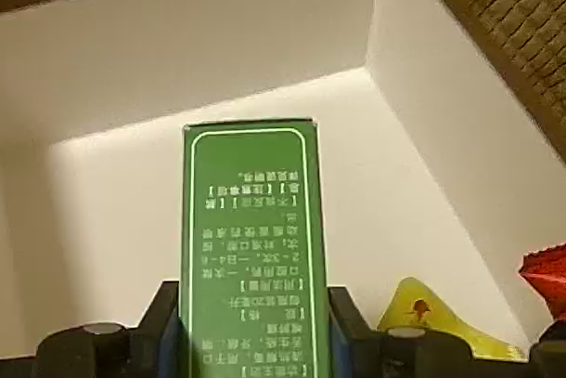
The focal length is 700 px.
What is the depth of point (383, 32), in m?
0.410
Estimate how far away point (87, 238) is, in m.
0.366
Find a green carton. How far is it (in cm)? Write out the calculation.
Pixel: (253, 279)
Edge pixels: (179, 307), (326, 303)
Size in the image = √((326 - 179)² + (307 - 303)²) = 147 px
Real size ≈ 2.8 cm
Depth = focal length · real size / size in the image = 700 · 2.8 / 147 = 13.3 cm
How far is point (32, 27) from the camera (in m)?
0.333
